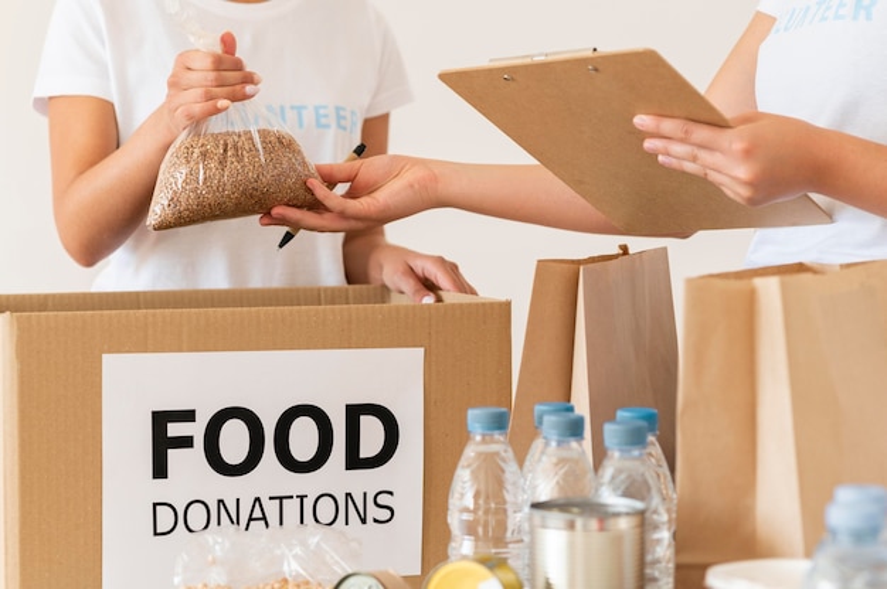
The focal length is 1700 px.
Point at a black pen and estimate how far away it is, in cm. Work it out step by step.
Location: (330, 187)
Edge pixels: (278, 248), (363, 145)
Span in the image = sqrt((363 - 278)^2 + (248 - 145)^2) = 134 px
Real span: about 13.9 cm
Distance from the camera = focal length * real span / span in the image = 1700 * 13.9 / 134 = 176.3 cm
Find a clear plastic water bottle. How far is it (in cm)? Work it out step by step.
Location: (488, 493)
Edge pixels: (486, 407), (488, 555)
Span in the image = sqrt((488 - 486)^2 + (555 - 407)^2) = 148 px
Real span: about 12.0 cm
Distance from the camera = focal length * real span / span in the image = 1700 * 12.0 / 148 = 137.8 cm
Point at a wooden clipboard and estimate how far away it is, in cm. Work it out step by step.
Location: (609, 142)
Edge pixels: (442, 71), (828, 221)
Span in the image = sqrt((828 - 442)^2 + (221 - 71)^2) = 414 px
Real span: about 34.9 cm
Distance from the camera = focal length * real span / span in the image = 1700 * 34.9 / 414 = 143.3 cm
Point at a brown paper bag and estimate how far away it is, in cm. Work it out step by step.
Location: (600, 344)
Edge pixels: (520, 458), (631, 254)
Span in the image = sqrt((631 - 520)^2 + (458 - 254)^2) = 232 px
Real span: about 20.3 cm
Distance from the camera = focal length * real span / span in the image = 1700 * 20.3 / 232 = 148.8 cm
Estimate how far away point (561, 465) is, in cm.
128.5
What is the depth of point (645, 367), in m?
1.524
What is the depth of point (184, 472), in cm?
148.2
